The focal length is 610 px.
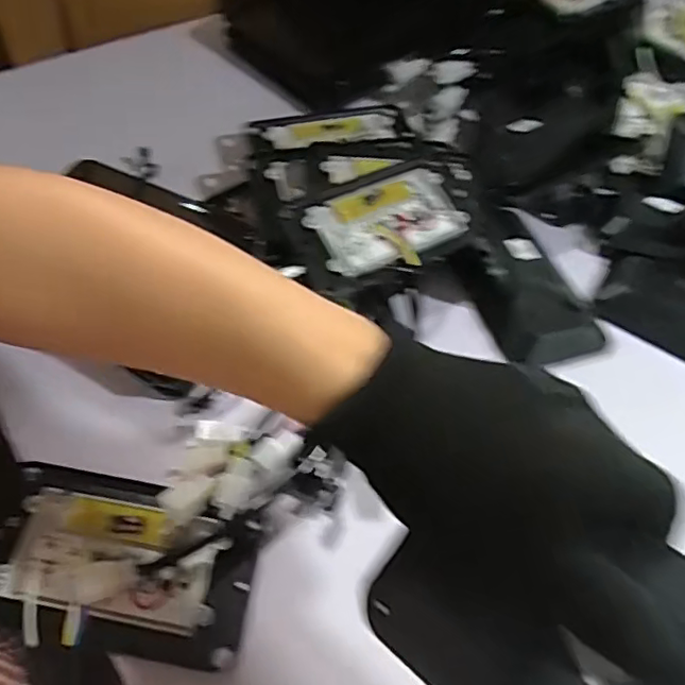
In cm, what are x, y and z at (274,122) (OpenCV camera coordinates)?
(-6.4, -20.7, 55.3)

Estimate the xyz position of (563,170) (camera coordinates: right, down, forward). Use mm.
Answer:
(193, -153, 537)

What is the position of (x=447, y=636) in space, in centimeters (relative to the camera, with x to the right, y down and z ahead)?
(3.7, 10.5, 22.9)

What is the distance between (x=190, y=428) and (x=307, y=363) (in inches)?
8.44

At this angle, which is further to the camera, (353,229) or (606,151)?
(606,151)

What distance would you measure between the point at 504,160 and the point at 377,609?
1.403 ft

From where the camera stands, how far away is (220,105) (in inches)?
27.36

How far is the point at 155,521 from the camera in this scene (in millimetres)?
356

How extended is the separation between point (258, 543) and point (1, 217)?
224 millimetres

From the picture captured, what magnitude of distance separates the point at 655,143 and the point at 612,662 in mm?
530

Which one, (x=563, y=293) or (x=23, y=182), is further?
(x=563, y=293)

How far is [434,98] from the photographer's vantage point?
1.922 feet

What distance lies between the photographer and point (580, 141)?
0.563 meters

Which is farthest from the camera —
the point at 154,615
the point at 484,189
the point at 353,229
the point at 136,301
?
the point at 484,189

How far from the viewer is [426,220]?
476 millimetres

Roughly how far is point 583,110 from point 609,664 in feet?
1.726

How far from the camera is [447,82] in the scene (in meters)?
0.584

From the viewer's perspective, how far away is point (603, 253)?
52.7 centimetres

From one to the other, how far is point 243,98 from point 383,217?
31.4cm

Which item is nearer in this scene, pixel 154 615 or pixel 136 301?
pixel 136 301

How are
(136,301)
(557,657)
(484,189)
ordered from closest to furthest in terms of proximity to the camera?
(557,657)
(136,301)
(484,189)

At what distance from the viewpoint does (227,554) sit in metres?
0.353

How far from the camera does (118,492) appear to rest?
1.204 feet
